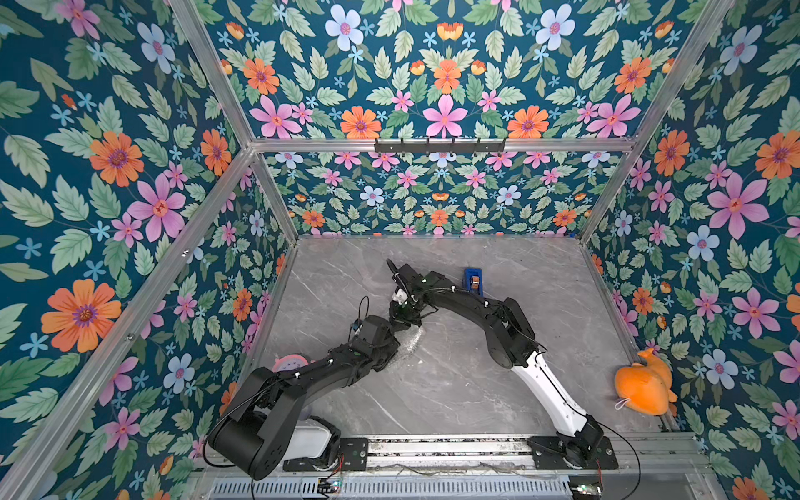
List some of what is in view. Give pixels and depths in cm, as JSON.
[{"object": "white ventilation grille", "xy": [223, 486], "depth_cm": 71.3}]
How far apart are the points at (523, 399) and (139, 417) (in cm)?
87.6
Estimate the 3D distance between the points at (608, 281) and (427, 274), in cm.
75.5
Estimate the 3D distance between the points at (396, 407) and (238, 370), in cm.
50.1
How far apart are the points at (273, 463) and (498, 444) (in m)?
0.548
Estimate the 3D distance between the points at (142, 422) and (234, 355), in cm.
29.7
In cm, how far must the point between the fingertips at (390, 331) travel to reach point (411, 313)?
13.4
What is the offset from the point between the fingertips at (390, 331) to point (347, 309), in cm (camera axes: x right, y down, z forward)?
-15.1, -5.9, 6.4
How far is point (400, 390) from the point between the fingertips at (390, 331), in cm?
18.1
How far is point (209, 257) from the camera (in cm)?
80.8
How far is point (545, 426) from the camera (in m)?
0.796
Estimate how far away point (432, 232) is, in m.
1.260
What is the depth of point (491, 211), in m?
1.179
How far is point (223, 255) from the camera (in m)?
0.867
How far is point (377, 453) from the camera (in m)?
0.762
